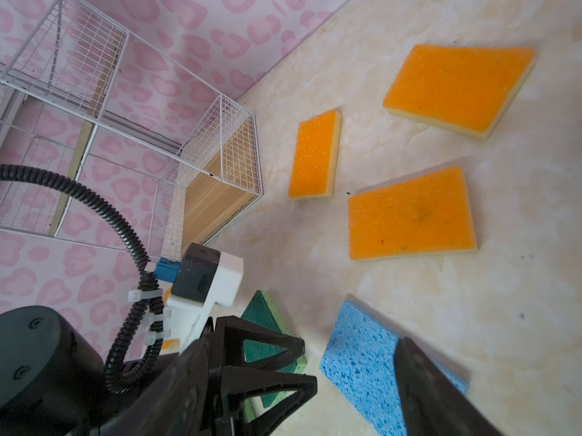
From the green sponge near (261, 313) to the blue sponge near (356, 364): what is the 3D move in camera-relative left/right, up/down and forward/back?
Options: right: 4.3 in, down: 0.3 in, back: 3.9 in | left: 4.3 in, down: 0.3 in, back: 3.9 in
-> right: 4.3 in, down: 0.3 in, back: 3.9 in
Would a 5 in advance along the gripper axis move the fingertips beyond the level of the close orange sponge near (318, 142)?
Options: Yes | No
-> No
To get the close orange sponge near (318, 142) to the green sponge near (261, 313), which way does it have to go in the frame: down or up?
Options: up | down
-> down
Would the close orange sponge near (318, 142) need to be moved right to sit directly in line with the unmoving gripper?
Options: Yes | No
-> No
